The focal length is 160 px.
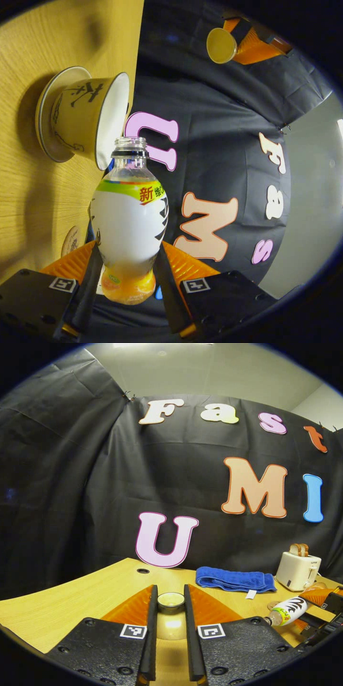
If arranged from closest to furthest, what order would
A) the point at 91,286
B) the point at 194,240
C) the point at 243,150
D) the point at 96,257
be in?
the point at 91,286 < the point at 96,257 < the point at 194,240 < the point at 243,150

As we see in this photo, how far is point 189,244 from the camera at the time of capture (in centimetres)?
61.9

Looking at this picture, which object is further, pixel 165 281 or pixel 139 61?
pixel 139 61

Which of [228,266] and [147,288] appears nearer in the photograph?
[147,288]

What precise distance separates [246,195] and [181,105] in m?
0.647

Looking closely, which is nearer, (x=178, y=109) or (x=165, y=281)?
(x=165, y=281)

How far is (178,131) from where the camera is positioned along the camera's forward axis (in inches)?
28.40

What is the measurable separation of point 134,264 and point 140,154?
0.094 m

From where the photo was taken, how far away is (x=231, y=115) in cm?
79.2

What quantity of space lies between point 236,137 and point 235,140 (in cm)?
2.1

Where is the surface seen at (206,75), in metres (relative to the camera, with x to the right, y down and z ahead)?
(0.268, -0.663, 0.767)

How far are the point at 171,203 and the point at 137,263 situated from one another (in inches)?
22.97

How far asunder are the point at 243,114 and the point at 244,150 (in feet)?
0.848

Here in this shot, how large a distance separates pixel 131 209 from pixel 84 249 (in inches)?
2.41

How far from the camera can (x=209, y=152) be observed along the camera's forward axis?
756 mm

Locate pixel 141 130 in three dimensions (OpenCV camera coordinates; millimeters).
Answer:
(-135, -221, 684)

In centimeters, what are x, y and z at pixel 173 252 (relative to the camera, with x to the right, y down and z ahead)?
(0.5, 7.4, 11.0)

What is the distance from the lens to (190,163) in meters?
0.731

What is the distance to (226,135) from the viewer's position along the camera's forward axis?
0.778 metres

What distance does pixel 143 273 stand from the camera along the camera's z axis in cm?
9.9

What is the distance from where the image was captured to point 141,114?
2.213 feet

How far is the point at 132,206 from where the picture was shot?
9.0 cm

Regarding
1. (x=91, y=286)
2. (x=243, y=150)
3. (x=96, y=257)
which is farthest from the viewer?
(x=243, y=150)
